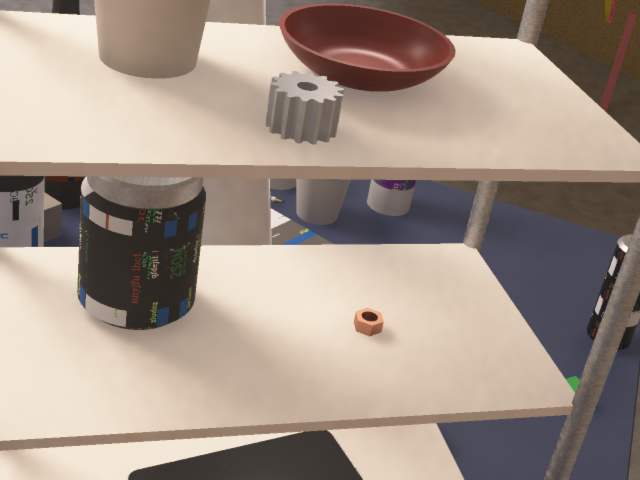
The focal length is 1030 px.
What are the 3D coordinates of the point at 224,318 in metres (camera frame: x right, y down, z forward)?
(-0.057, 0.047, 0.621)

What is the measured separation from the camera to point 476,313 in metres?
0.667

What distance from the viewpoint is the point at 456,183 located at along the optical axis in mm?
3520

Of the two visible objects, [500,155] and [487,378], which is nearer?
[500,155]

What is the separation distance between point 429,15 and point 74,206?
12.934 ft

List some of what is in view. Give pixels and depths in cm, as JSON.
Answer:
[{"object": "gear", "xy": [304, 107], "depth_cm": 47.5}, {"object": "bowl", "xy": [365, 46], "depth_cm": 59.2}]

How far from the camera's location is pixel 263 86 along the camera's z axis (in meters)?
0.535

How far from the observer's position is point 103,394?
0.547m

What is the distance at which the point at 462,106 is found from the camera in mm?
553

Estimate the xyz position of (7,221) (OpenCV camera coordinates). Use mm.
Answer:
(-316, -19, 1045)

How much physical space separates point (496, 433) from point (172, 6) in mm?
688

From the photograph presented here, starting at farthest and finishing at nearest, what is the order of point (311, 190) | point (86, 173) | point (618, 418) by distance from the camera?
1. point (311, 190)
2. point (618, 418)
3. point (86, 173)

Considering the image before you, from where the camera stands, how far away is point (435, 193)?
149.2cm

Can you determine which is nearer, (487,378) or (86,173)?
(86,173)

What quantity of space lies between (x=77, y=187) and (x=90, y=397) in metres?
0.785

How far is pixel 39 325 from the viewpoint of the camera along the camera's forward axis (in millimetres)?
588

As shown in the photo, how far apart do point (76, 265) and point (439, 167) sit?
0.266m

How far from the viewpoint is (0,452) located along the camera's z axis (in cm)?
71.2
